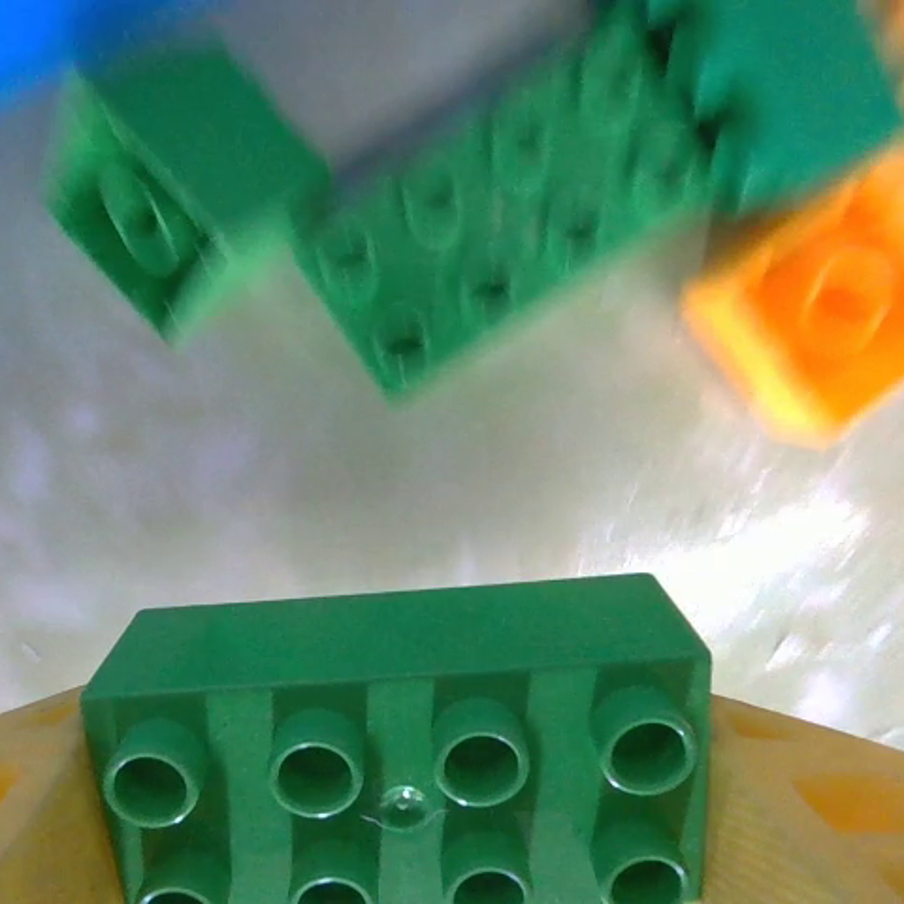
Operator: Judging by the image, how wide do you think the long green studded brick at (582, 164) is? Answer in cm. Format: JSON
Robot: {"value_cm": 2.9}
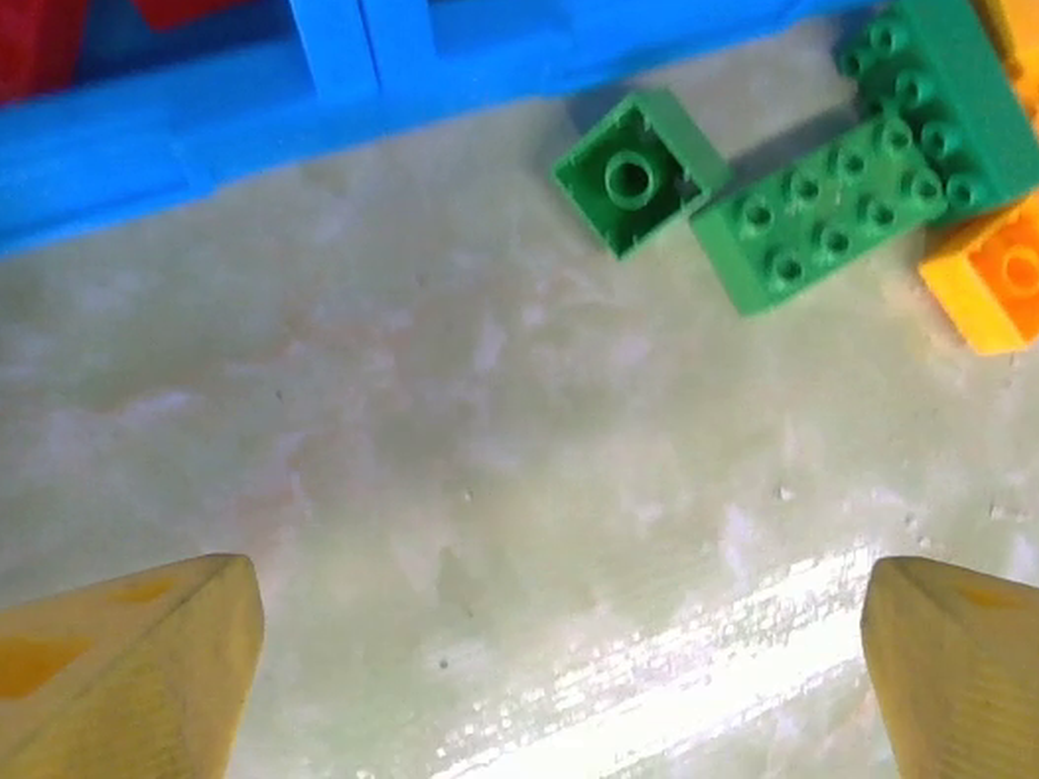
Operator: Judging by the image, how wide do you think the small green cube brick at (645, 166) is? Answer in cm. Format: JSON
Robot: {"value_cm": 3.7}
